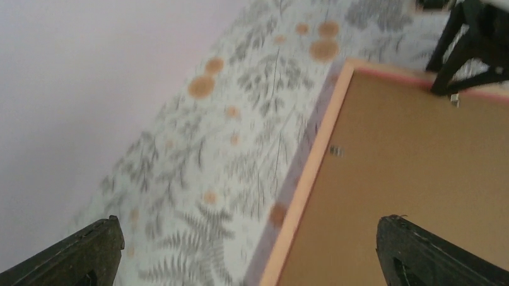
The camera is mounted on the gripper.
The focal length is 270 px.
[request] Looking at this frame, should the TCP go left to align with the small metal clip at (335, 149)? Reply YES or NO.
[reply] NO
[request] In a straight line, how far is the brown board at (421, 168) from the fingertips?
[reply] Roughly 252 millimetres
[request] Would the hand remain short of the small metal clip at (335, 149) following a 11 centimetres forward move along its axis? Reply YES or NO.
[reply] YES
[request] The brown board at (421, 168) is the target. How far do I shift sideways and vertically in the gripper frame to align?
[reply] Right: 176 millimetres; down: 76 millimetres
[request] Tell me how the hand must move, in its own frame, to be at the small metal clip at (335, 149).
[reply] Right: 98 millimetres; down: 73 millimetres; forward: 196 millimetres
